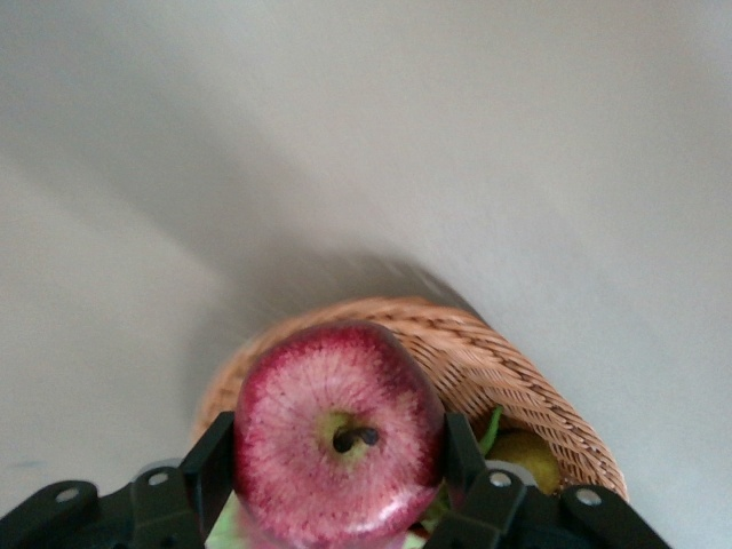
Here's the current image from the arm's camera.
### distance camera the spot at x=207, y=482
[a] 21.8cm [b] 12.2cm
[b]

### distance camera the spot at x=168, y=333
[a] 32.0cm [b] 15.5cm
[a]

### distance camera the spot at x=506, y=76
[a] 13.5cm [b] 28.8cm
[b]

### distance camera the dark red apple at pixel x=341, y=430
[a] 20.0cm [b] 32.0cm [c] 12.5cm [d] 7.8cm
[c]

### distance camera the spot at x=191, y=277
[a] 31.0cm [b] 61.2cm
[a]

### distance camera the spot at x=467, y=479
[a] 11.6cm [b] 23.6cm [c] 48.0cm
[a]

